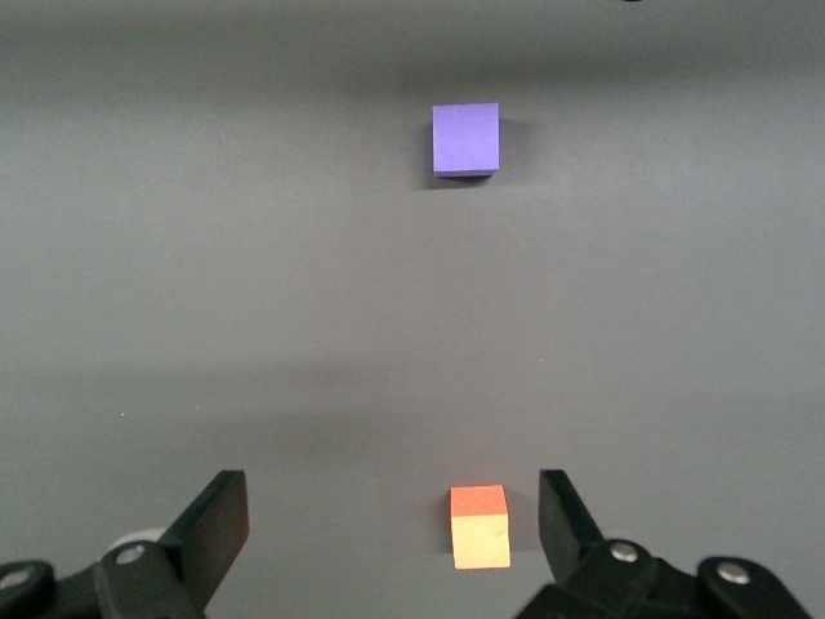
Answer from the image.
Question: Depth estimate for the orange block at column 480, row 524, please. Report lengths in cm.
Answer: Around 53.7 cm.

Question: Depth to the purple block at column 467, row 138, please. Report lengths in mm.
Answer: Around 477 mm.

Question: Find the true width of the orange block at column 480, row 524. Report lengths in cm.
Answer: Around 6.3 cm.

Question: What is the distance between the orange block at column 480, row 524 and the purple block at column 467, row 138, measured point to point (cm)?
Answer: Around 40.0 cm.

